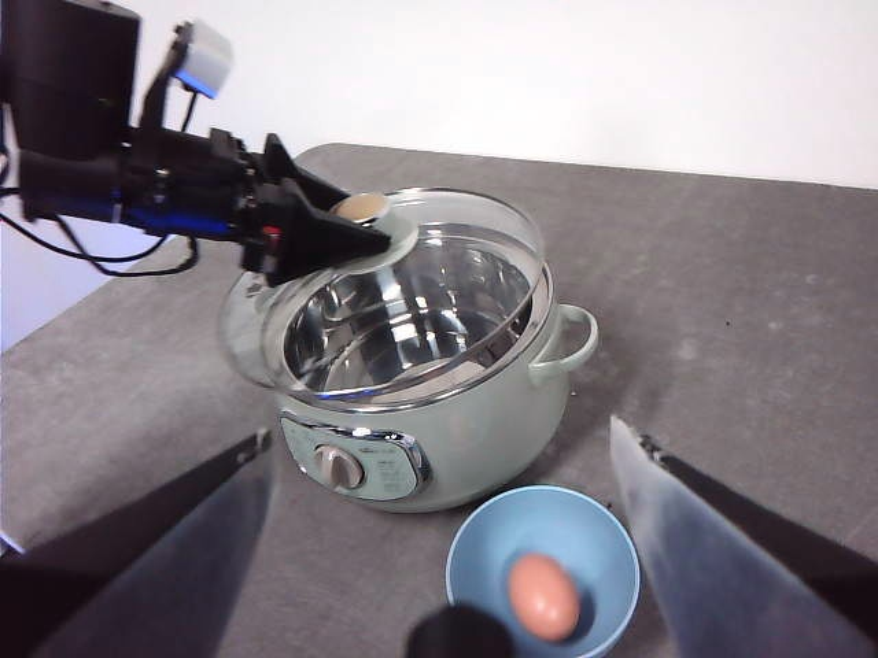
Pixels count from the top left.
[request] How far are the pincers' tips from the brown egg?
[reply] 297 millimetres.
[request] Tell me the horizontal and vertical moves to align the end effector with the plate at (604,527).
[reply] Right: 102 millimetres; down: 197 millimetres.
